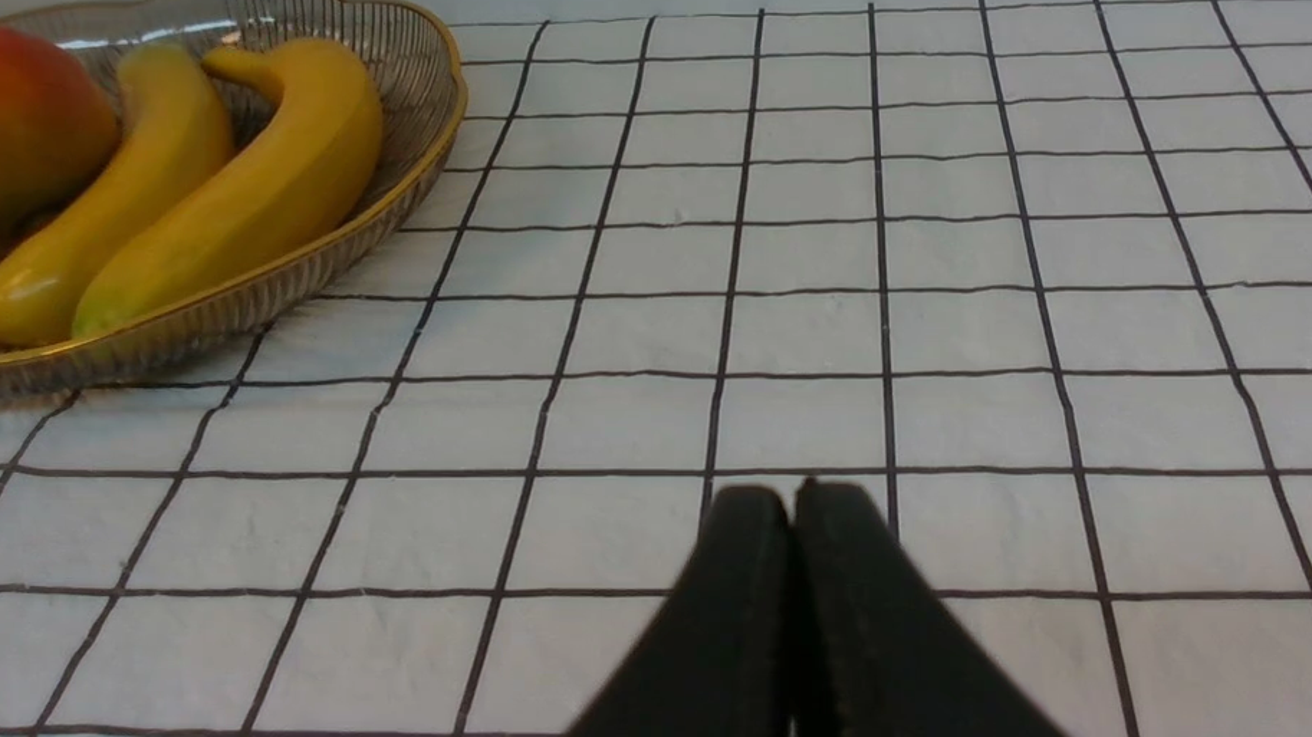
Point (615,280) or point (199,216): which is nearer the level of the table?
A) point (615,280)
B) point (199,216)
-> A
